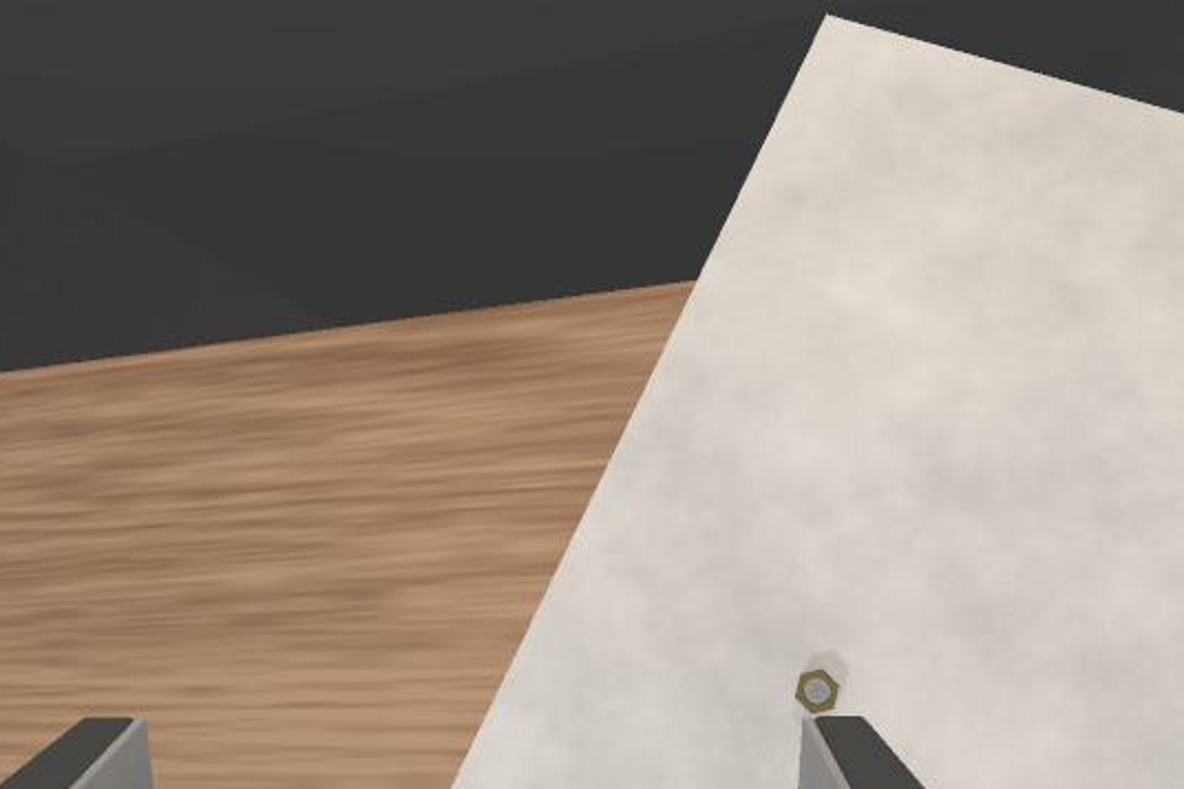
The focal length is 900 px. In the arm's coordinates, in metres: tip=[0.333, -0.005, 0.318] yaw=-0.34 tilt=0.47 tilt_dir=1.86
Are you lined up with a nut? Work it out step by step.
Nut: pixel (816, 706)
Going straight down, the gripper lands at: (735, 645)
Offset right in the picture: about 0.033 m
Offset up in the picture: about -0.023 m
Picture right, in the arm's axes = (cos(yaw), sin(yaw)) = (cos(-0.34), sin(-0.34)) = (0.943, -0.333)
Picture up, in the arm's axes = (-sin(yaw), cos(yaw)) = (0.333, 0.943)
Move = offset right * picture right + offset up * picture up = 0.033 * (0.943, -0.333) + (-0.023) * (0.333, 0.943) = (0.023, -0.033) m
Goal = tip + move = (0.333, -0.005) + (0.023, -0.033) = (0.356, -0.038) m
Distance to move = sqrt(0.023^2 + (-0.033)^2) = 0.040 m
Lined up (within 0.02 m)? 0.040 >= 0.02, so no
